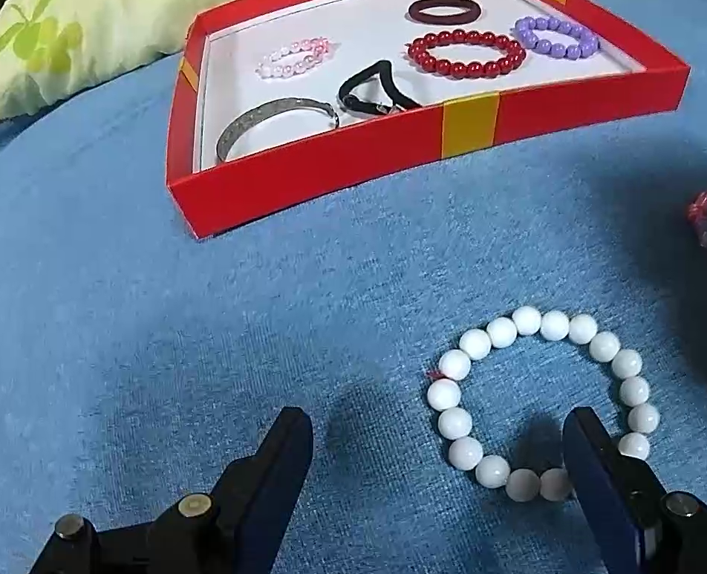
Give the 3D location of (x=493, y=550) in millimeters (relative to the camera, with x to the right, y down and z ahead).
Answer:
(36, 74, 107)

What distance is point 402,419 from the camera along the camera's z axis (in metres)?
0.133

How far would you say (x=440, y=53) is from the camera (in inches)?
9.79

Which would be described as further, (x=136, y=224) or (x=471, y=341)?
(x=136, y=224)

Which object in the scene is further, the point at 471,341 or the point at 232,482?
the point at 471,341

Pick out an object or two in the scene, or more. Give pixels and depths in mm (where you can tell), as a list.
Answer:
- pale pink bead bracelet [295, 58]
- purple bead bracelet [555, 36]
- red bead bracelet [466, 53]
- red tray [472, 126]: 181 mm
- dark maroon ring-shaped bangle [444, 10]
- white bead bracelet [543, 399]

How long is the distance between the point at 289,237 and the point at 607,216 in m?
0.129

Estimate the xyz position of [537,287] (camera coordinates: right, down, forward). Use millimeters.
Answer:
(63, 0, 148)

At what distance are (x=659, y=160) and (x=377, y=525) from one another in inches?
7.77

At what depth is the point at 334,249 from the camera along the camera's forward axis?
0.572ft

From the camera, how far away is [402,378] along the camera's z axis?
140 millimetres

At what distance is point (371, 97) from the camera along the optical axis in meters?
0.228

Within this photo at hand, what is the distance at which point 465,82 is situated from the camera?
22.5 cm

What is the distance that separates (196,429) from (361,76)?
7.70 inches

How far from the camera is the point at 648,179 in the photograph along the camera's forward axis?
0.168 meters

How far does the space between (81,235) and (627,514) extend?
0.266 meters

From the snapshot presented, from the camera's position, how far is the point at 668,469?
10.5 cm

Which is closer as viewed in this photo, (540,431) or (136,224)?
(540,431)
